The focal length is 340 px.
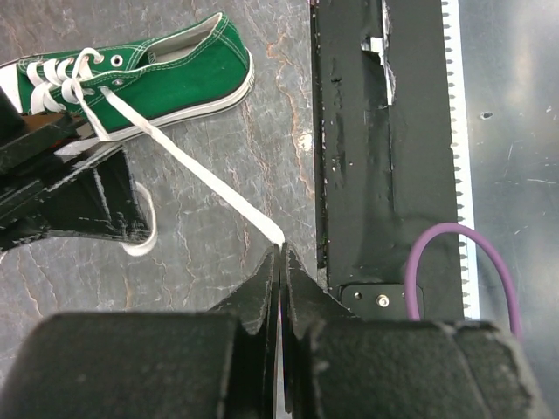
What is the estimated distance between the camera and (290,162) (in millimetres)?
317

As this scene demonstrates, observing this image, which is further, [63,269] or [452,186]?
[63,269]

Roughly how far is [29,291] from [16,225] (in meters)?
0.224

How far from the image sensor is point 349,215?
12.09 inches

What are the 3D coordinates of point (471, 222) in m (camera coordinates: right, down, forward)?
(0.162, 0.010, 0.296)

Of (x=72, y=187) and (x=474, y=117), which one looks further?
(x=474, y=117)

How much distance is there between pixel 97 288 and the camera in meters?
0.327

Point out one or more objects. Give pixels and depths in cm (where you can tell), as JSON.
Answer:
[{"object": "black rail", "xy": [384, 131], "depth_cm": 30.8}, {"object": "white lace", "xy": [193, 165]}]

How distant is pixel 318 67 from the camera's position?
0.320 meters

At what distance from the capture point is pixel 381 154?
1.007ft

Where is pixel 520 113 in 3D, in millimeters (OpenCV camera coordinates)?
(206, -85, 296)

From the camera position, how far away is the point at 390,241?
0.301 meters

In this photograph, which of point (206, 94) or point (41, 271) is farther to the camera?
point (41, 271)

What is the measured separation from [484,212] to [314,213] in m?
0.148

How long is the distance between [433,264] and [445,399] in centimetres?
29.3

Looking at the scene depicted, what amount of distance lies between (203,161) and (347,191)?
0.138m

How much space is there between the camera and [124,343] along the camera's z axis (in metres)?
0.032

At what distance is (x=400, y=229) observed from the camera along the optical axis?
301 mm
